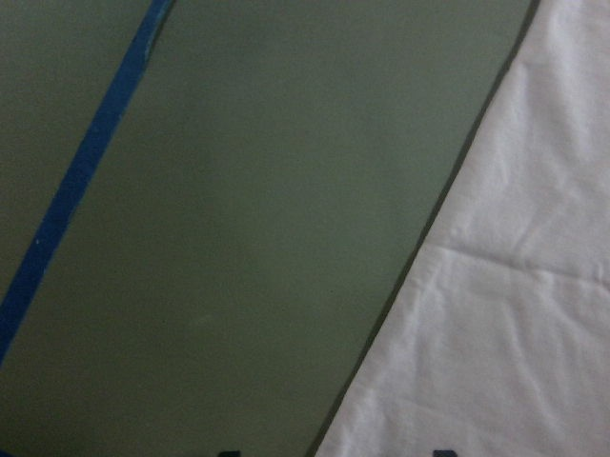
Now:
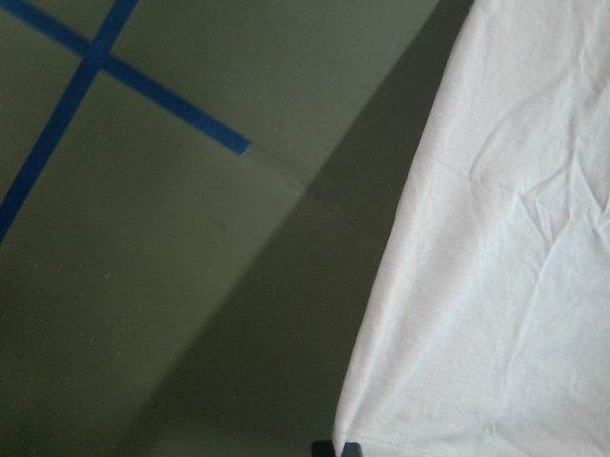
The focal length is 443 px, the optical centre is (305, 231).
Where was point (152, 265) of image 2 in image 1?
out of view
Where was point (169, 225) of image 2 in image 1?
out of view
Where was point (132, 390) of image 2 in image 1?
out of view
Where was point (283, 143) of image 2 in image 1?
out of view
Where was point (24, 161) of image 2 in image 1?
out of view
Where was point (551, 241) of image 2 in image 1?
out of view
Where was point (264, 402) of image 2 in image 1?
out of view
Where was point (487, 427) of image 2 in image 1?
out of view
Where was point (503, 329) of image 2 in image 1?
out of view
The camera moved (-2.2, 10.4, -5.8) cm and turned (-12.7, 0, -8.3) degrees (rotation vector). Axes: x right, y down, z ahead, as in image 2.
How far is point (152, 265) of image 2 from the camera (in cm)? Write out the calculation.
In image 1: out of view, so can't triangulate
Estimated depth ≈ 24.2 cm
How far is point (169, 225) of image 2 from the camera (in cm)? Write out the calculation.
In image 1: out of view, so can't triangulate
Estimated depth ≈ 24.0 cm
